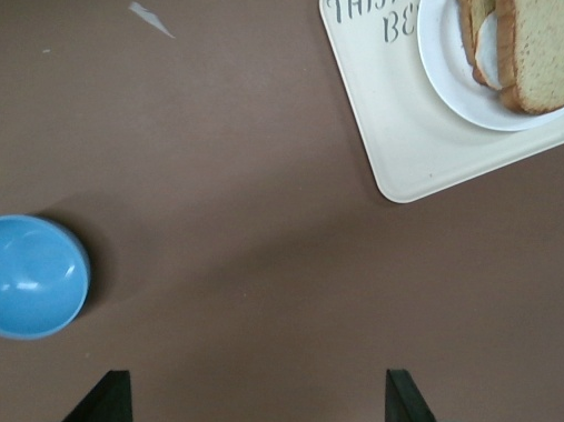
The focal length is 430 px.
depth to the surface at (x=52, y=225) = 44.6 cm
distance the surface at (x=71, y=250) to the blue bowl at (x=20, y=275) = 6.8 cm
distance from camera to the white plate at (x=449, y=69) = 48.7 cm
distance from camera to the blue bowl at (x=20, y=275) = 48.7 cm
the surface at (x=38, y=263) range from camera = 48.9 cm
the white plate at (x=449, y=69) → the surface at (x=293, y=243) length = 26.9 cm
